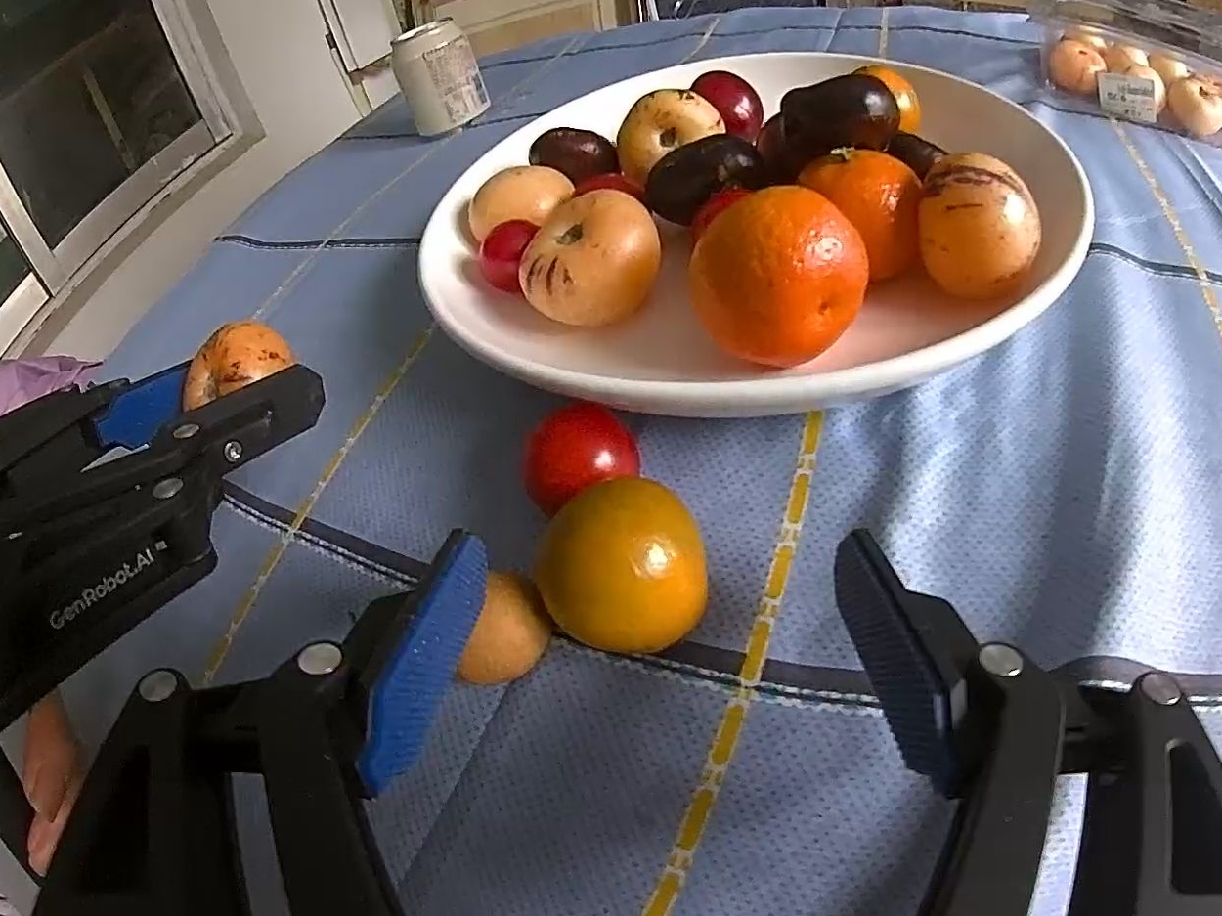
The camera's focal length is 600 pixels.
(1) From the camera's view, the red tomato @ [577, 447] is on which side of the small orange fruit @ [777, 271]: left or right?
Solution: left
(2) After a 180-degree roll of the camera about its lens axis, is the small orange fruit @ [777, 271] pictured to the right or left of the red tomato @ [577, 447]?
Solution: left
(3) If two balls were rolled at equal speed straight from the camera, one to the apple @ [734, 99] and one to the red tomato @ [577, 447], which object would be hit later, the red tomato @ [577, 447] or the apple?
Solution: the apple
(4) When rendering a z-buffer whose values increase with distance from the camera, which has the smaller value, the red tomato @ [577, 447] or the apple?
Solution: the red tomato
